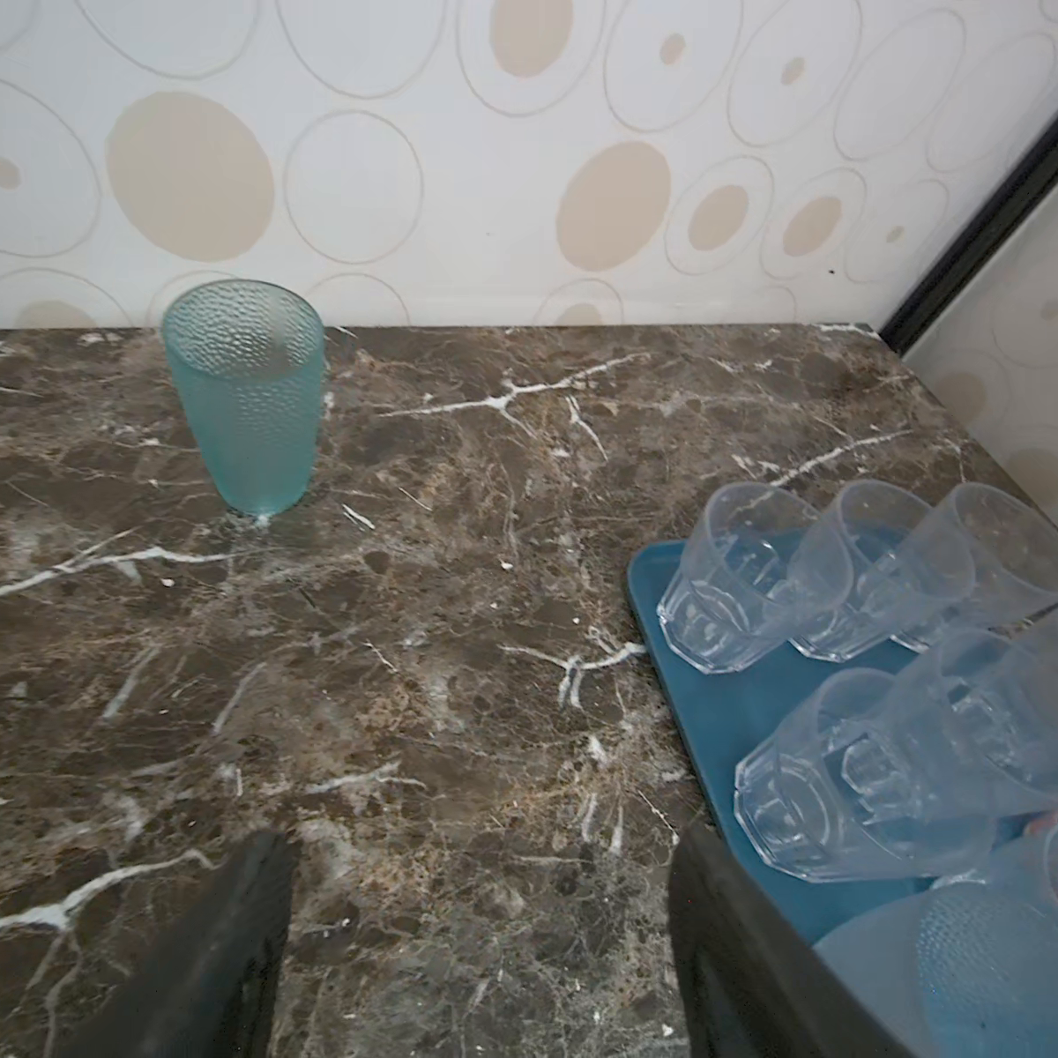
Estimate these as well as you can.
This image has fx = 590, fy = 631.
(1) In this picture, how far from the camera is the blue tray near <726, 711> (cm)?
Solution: approximately 36.5 cm
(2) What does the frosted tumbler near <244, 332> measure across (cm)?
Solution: approximately 7.4 cm
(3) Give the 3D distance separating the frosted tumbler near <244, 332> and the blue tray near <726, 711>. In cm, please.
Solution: approximately 35.6 cm
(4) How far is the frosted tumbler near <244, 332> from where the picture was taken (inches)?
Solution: approximately 13.4 in
